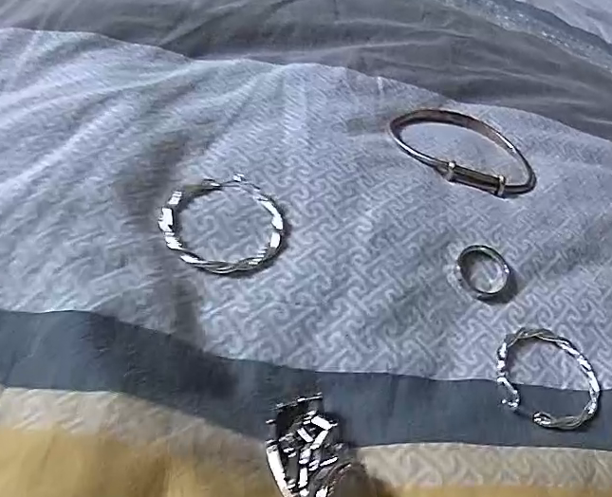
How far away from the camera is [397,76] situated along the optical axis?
304 mm

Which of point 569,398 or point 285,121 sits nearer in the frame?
point 569,398

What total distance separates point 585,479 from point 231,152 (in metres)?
0.170

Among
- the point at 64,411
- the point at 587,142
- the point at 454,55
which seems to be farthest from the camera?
the point at 454,55

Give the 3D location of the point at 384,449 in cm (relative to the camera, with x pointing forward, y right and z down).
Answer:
(14.9, 2.2, 5.3)

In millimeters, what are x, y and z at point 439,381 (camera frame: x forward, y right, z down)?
(168, 40, 39)

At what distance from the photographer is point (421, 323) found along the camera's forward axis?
18.3cm

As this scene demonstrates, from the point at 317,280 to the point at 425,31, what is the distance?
0.809 feet

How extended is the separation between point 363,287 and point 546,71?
0.276m

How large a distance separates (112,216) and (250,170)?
5.6cm

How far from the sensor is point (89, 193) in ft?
0.624

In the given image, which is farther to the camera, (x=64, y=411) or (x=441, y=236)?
(x=441, y=236)

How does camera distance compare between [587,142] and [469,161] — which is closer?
[469,161]

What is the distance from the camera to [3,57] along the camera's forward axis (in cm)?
25.5

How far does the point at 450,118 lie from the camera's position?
284 mm

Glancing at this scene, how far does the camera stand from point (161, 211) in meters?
0.193

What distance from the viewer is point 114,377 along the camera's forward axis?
14.3 centimetres

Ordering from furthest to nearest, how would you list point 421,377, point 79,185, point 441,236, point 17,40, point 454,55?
point 454,55
point 17,40
point 441,236
point 79,185
point 421,377

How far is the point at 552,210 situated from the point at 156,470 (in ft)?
0.653

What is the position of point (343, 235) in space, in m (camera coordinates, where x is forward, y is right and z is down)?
(0.202, 0.013, -0.005)

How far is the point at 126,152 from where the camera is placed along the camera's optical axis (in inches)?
8.27

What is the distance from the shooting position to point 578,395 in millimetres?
174

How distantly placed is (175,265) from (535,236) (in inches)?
5.62
